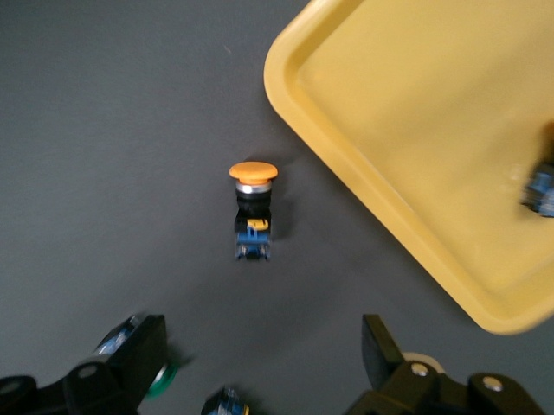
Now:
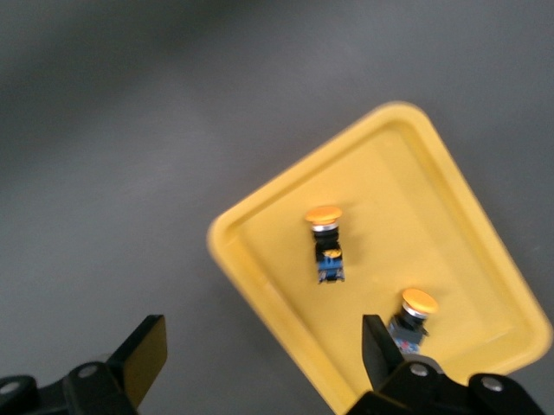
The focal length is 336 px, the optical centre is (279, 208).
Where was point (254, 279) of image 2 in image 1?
[334, 146]
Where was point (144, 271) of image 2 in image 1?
[159, 179]
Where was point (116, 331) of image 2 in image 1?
[139, 280]
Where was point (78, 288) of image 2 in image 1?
[67, 229]
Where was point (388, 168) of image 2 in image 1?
out of view
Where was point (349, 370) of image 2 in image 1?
[475, 258]
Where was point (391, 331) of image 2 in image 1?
[541, 184]
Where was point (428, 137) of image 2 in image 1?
out of view
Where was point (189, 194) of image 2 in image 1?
[205, 34]
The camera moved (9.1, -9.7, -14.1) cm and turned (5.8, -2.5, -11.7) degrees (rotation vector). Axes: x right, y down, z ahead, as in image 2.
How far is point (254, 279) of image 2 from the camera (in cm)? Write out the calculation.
In image 1: (334, 146)
Lens distortion: small
Without the rotation = (334, 146) rotated by (-5.8, 2.5, 11.7) degrees = (356, 194)
Disparity in x = 356 - 254 = 102 px
Pixels from centre = 356 - 279 = 77 px
Depth = (focal length * move right - pixels from centre * move ahead) / disparity = (336 * 9.1 - 77 * (-14.1)) / 102 = (3057.6 - (-1085.7)) / 102 = 4143.3 / 102 = 40.6 cm
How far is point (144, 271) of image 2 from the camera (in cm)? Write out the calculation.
In image 1: (159, 179)
Lens distortion: small
Without the rotation = (159, 179) rotated by (-5.8, 2.5, 11.7) degrees = (181, 191)
Disparity in y = 191 - 271 = -80 px
Pixels from centre = 191 - 208 = -17 px
Depth = (focal length * move down - pixels from centre * move ahead) / disparity = (336 * (-9.7) - (-17) * (-14.1)) / (-80) = (-3259.2 - 239.7) / (-80) = -3498.9 / (-80) = 43.7 cm
